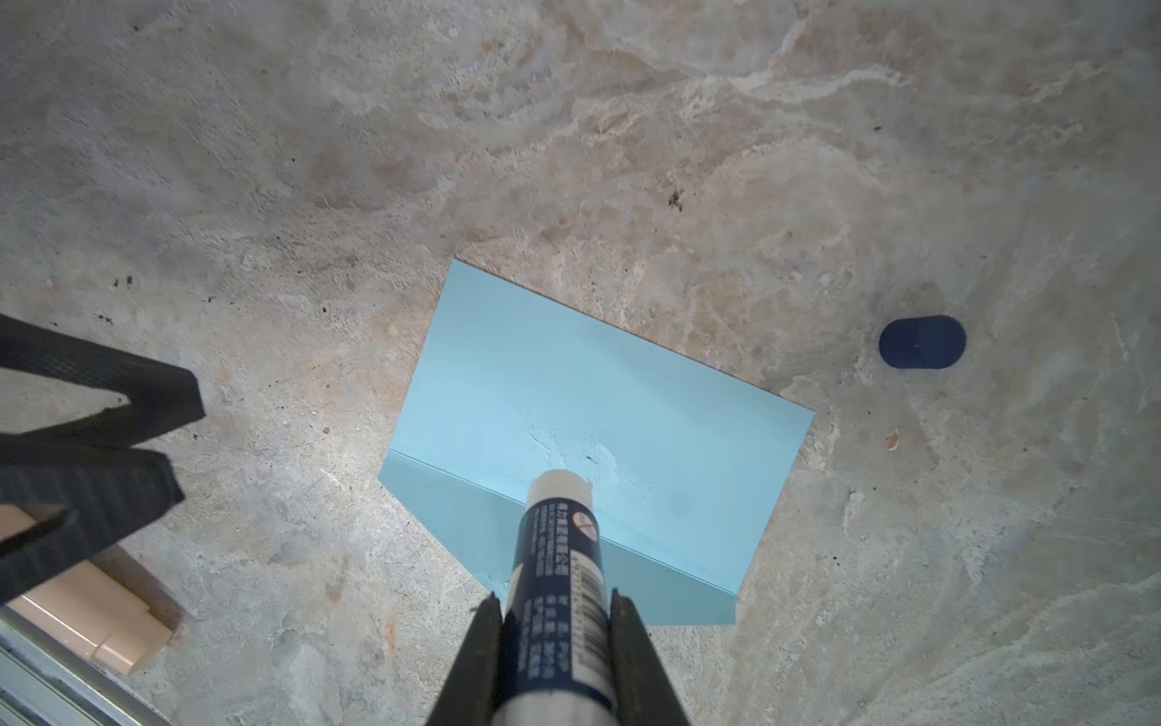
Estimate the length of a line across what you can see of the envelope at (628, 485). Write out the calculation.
Actual span ~ 22.1 cm
Edge pixels: (405, 400), (761, 537)
Span in the image = sqrt((761 - 405)**2 + (537 - 400)**2) = 381 px
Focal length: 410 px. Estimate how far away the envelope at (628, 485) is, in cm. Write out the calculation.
Distance from the camera = focal length * actual span / span in the image = 410 * 22.1 / 381 = 23.8 cm
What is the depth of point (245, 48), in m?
0.229
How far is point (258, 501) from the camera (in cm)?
25.0
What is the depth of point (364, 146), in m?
0.230
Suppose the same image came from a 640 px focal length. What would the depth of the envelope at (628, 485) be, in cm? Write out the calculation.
Distance from the camera = focal length * actual span / span in the image = 640 * 22.1 / 381 = 37.1 cm
